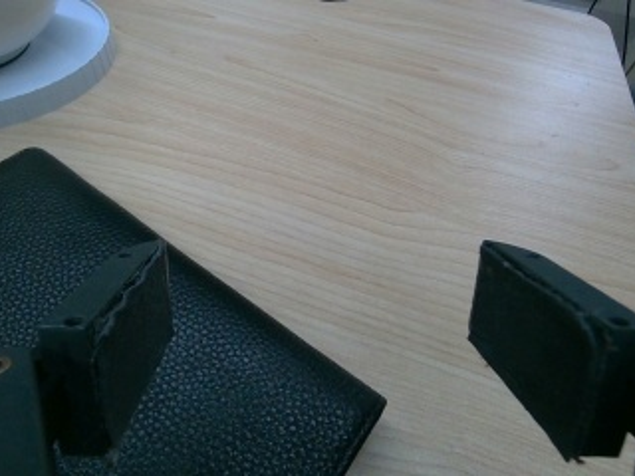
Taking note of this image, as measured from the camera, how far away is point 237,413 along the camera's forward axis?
0.418 ft

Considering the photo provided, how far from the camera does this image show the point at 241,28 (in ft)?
1.059

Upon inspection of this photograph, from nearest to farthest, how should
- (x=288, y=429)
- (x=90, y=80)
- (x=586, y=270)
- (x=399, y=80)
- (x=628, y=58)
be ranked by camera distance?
(x=288, y=429)
(x=586, y=270)
(x=90, y=80)
(x=399, y=80)
(x=628, y=58)

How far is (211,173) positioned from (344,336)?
0.107 metres

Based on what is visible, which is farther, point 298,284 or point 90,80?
point 90,80

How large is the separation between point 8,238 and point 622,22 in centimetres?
151.7

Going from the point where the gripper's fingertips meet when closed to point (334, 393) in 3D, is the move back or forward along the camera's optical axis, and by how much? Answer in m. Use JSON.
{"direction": "forward", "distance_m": 0.023}

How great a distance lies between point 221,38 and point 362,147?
150mm

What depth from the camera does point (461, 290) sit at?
18.9 cm

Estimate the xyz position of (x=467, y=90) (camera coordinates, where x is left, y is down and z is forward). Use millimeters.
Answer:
(-101, -101, 302)

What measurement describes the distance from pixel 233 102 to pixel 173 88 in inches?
1.57

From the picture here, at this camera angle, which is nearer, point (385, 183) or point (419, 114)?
point (385, 183)

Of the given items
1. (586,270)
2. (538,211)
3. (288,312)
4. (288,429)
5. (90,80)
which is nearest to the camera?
(288,429)

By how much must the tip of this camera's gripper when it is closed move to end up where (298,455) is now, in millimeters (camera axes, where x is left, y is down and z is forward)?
(6, 56, 10)

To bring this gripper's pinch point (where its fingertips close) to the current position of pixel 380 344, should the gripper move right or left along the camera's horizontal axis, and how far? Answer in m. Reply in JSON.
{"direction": "right", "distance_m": 0.023}

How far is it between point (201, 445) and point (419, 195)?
157 mm

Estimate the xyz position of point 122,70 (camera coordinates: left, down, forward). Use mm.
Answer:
(126, -108, 268)

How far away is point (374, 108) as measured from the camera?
27.3cm

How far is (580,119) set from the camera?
0.961ft

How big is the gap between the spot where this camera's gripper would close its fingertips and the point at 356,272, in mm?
77

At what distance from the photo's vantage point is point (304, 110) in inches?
10.34

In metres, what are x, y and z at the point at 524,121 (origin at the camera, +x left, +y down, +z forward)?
(-0.131, -0.074, 0.284)

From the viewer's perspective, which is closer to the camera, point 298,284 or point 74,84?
point 298,284

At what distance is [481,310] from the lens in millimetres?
98

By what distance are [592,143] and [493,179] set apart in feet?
0.279

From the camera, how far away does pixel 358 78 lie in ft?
0.966

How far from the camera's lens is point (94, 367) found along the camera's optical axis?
62 millimetres
